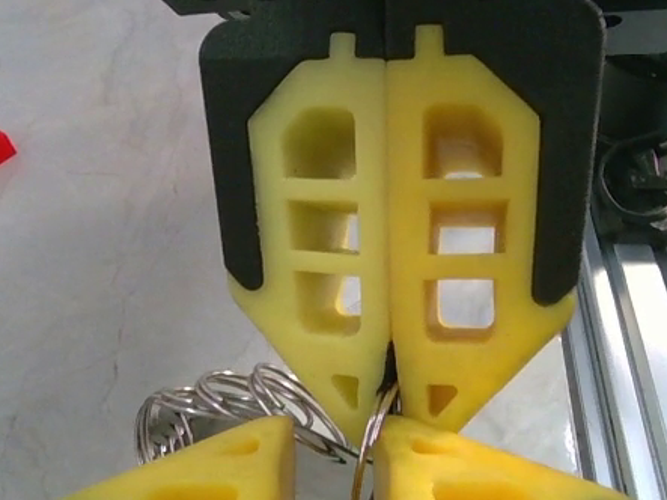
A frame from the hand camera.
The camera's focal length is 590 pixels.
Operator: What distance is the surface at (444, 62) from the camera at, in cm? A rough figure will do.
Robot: 7
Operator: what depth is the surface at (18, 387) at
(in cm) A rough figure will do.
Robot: 32
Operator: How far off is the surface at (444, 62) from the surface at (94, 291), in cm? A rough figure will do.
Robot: 33
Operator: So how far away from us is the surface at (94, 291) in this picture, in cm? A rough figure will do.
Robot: 36
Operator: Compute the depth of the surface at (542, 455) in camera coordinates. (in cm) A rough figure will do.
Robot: 28
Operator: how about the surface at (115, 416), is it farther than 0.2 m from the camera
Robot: yes
